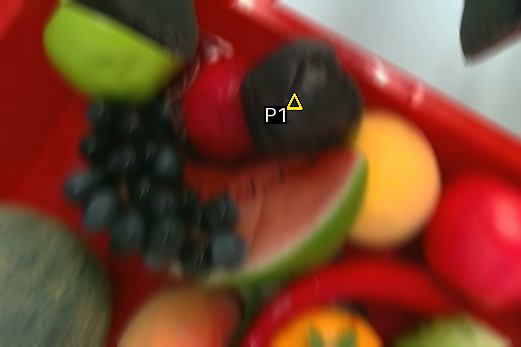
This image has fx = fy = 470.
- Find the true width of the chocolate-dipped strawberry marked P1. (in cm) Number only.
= 5.6
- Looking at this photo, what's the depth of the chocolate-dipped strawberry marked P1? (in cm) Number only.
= 21.4
